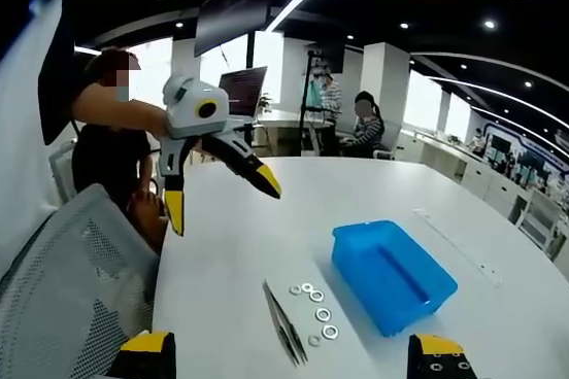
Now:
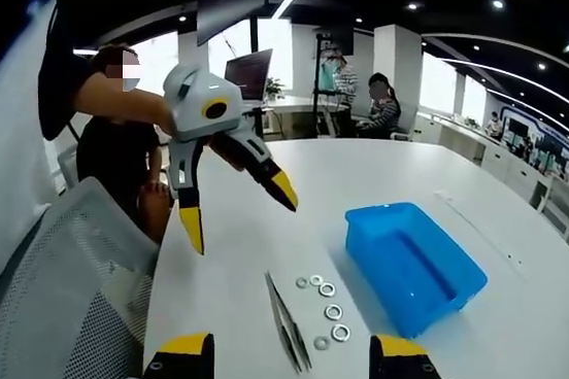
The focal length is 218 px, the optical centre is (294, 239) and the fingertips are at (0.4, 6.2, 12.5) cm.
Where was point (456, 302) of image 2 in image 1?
[429, 306]
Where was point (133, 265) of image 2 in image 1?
[135, 272]
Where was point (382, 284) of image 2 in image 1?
[365, 291]
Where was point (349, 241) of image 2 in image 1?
[335, 254]
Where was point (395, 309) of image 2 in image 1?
[376, 312]
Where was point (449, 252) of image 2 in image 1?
[424, 264]
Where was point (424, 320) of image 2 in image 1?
[401, 322]
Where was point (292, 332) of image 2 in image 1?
[289, 332]
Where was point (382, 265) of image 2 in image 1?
[365, 274]
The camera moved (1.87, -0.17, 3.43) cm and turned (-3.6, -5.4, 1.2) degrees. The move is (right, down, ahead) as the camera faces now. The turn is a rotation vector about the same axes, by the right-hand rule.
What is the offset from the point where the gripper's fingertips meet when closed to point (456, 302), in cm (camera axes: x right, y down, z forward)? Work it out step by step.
In image 1: (429, 306)
Lens distortion: too large to triangulate
Depth ≈ 15.7 cm
Right of the camera ≈ 15.3 cm
Down from the camera ≈ 5.9 cm
From the fingertips = (right, down, depth) − fingertips = (15.3, 5.9, 15.7) − (0.4, 6.2, 12.5) = (14.9, -0.3, 3.2) cm
Between the fingers? no
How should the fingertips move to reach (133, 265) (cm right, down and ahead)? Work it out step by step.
In image 1: (135, 272)
Lens distortion: large, but it has little effect on this depth
Corrected for the turn = (135, 272) rotated by (3.6, 5.4, -1.2) degrees = (166, 259)
Parallax in x = 166 − 133 = 33 px
Pixels from centre = 166 − 294 = -128 px
Depth = (focal length × move right − pixels from centre × move ahead) ÷ parallax = (218 × 1.87 − (-128) × 3.43) ÷ 33 = (407.66 − (-439.04)) ÷ 33 = 846.7 ÷ 33 = 25.7 cm
Right of the camera ≈ -23.8 cm
Down from the camera ≈ 3.8 cm
From the fingertips = (right, down, depth) − fingertips = (-23.8, 3.8, 25.7) − (0.4, 6.2, 12.5) = (-24.2, -2.4, 13.2) cm
Between the fingers? no
